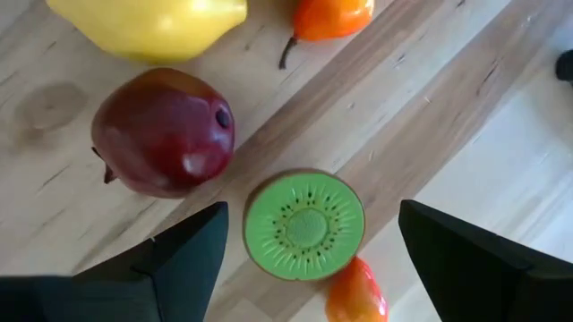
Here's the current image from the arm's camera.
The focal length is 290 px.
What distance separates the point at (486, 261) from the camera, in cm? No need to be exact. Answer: 7cm.
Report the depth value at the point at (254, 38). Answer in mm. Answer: 131mm.
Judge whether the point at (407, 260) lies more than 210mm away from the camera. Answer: No.
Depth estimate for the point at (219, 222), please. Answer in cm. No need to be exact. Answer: 9cm.
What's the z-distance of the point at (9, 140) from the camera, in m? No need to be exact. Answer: 0.12m.
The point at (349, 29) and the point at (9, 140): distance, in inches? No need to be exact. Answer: 6in.
